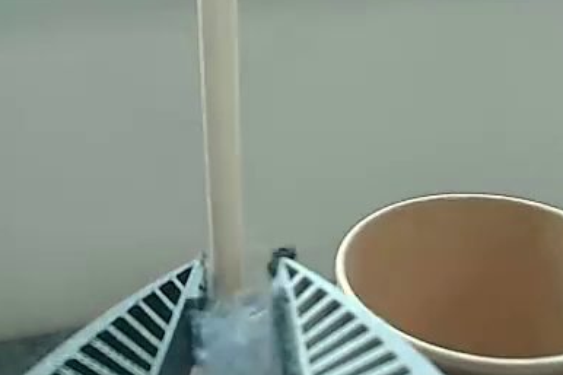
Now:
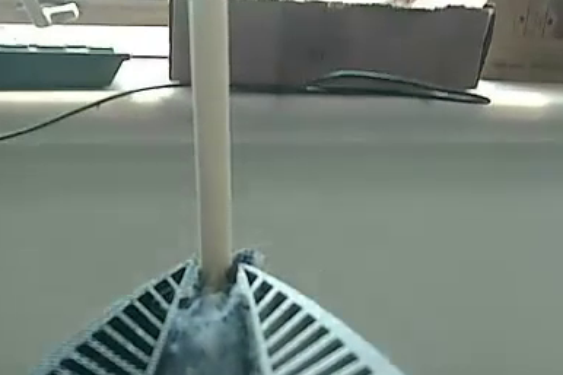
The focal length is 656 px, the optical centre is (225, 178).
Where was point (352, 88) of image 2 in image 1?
out of view
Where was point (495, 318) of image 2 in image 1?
[469, 134]
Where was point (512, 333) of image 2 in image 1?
[487, 147]
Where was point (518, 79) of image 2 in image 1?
out of view
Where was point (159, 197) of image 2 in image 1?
[102, 29]
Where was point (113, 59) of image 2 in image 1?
out of view
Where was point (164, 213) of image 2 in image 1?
[109, 47]
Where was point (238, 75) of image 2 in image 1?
out of view
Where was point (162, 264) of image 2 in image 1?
[115, 104]
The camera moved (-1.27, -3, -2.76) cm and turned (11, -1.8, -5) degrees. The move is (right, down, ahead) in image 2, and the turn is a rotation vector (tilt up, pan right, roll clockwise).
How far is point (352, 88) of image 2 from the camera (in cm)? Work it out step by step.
Same point in image 1: out of view, so can't triangulate
Depth ≈ 40.2 cm
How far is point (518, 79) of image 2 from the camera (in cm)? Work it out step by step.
Same point in image 1: out of view, so can't triangulate
Depth ≈ 49.1 cm
